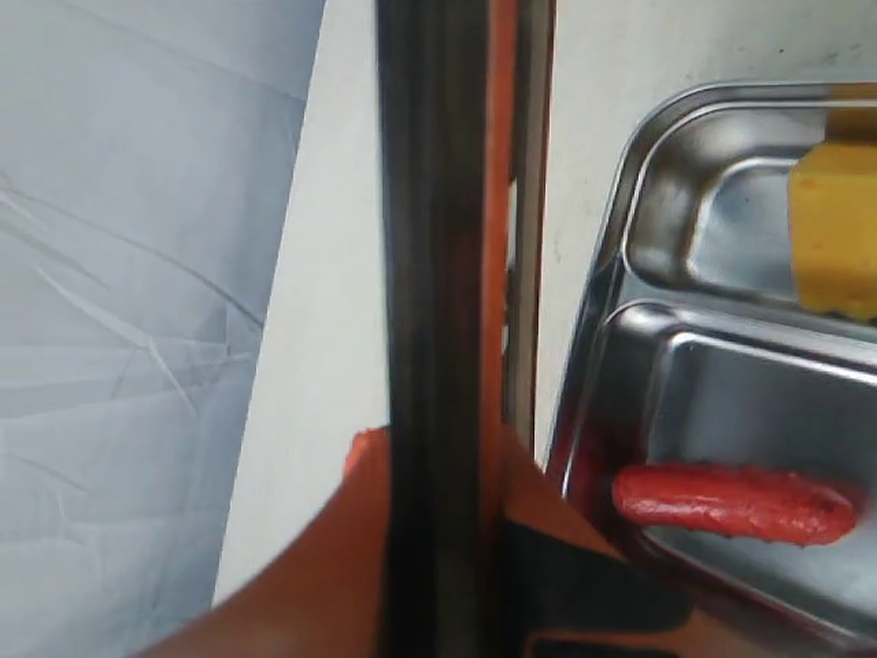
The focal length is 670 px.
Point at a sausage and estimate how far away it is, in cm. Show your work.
Location: (733, 502)
Endpoints: (730, 536), (738, 467)
Apparent size = √((738 - 730)² + (536 - 467)²) = 69 px
True size ≈ 2.7 cm
Distance = focal length × true size / apparent size = 670 × 2.7 / 69 = 26.2 cm
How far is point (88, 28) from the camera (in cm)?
47.6
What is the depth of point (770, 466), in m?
0.288
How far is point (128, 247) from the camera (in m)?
0.520
